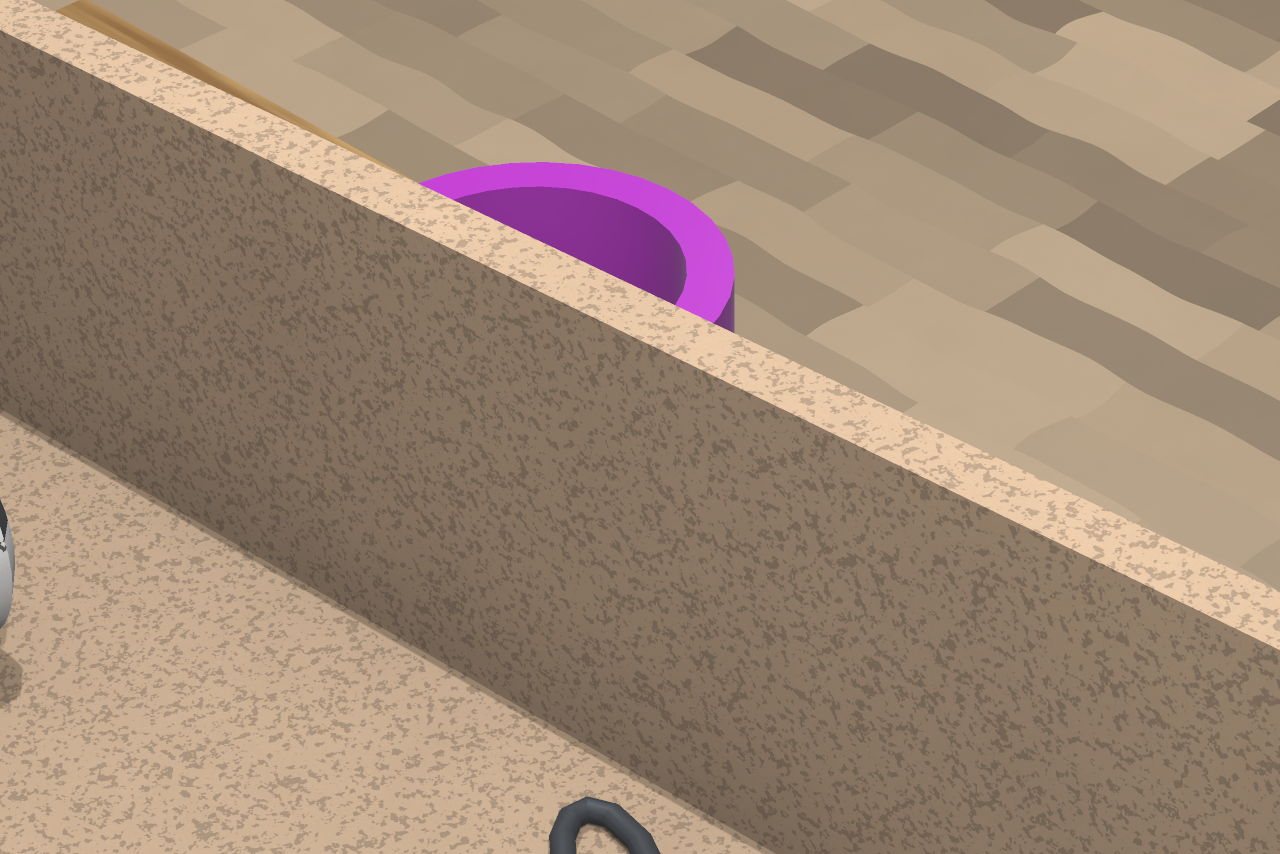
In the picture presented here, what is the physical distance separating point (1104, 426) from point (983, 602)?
123.0 centimetres

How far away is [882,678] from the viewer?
673 mm

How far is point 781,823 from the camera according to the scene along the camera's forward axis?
0.718m

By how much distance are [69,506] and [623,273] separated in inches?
5.88

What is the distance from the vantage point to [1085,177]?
2.058 metres

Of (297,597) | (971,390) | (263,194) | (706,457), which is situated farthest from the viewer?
(971,390)

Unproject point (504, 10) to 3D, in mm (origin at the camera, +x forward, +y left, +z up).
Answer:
(2230, 88, 271)

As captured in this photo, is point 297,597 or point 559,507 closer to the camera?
point 559,507

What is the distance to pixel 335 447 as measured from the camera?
0.764m

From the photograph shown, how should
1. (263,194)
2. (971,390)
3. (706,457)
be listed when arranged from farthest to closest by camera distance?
(971,390) → (263,194) → (706,457)

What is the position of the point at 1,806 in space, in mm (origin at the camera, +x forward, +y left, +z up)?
(740, 138, -82)

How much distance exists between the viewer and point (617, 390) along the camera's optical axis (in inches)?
27.00

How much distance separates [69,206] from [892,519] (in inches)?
9.42

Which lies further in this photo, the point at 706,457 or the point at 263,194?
the point at 263,194

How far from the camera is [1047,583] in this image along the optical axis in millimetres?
627

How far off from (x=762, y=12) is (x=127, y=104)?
149.4cm

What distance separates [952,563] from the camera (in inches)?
25.29

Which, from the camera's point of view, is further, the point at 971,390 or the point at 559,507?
the point at 971,390

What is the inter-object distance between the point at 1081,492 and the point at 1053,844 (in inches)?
45.68

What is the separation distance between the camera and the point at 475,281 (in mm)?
700

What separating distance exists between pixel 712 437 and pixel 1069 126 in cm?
146.5

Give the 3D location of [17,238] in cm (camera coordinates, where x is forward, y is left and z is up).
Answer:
(81.3, 14.8, 4.5)

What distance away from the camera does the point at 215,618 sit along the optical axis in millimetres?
790
